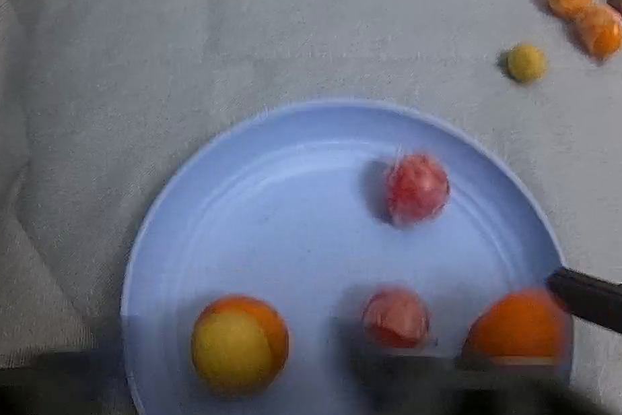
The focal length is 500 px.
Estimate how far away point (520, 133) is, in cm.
25.7
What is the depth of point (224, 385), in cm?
17.7
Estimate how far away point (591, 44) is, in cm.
28.1
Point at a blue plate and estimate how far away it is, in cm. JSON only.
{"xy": [272, 213], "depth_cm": 22.3}
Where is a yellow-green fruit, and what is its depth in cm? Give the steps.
Location: (231, 349)
Opposite edges: (194, 366), (267, 337)
Apparent span = √((267 - 194)² + (366 - 337)²) = 79 px
Real span ≈ 2.9 cm
Distance = focal length · real span / apparent span = 500 · 2.9 / 79 = 18.4 cm
